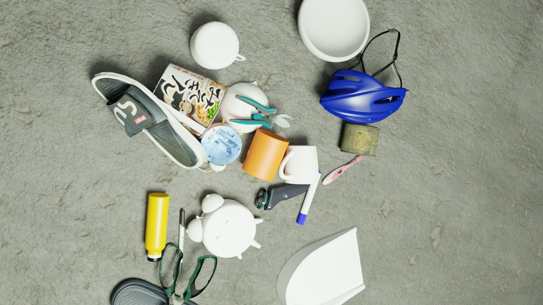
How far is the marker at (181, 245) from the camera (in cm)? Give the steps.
Edges: (182, 208), (180, 273)
Real size parallel to the image plane ≈ 14.7 cm
Size in the image = √((182 − 180)² + (273 − 208)²) = 65 px
Focal length ≈ 390 px
Depth = focal length × real size / size in the image = 390 × 14.7 / 65 = 88.2 cm
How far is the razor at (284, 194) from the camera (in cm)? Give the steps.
Edges: (255, 200), (307, 190)
Real size parallel to the image plane ≈ 12.9 cm
Size in the image = √((307 − 255)² + (200 − 190)²) = 53 px
Depth = focal length × real size / size in the image = 390 × 12.9 / 53 = 94.9 cm
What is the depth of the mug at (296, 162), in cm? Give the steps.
Edges: (278, 170), (319, 170)
Real size parallel to the image plane ≈ 9.6 cm
Size in the image = 319 − 278 = 41 px
Depth = focal length × real size / size in the image = 390 × 9.6 / 41 = 91.3 cm
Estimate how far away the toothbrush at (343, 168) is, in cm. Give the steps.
Edges: (322, 184), (362, 155)
Real size parallel to the image plane ≈ 12.8 cm
Size in the image = √((362 − 322)² + (184 − 155)²) = 49 px
Depth = focal length × real size / size in the image = 390 × 12.8 / 49 = 101.9 cm
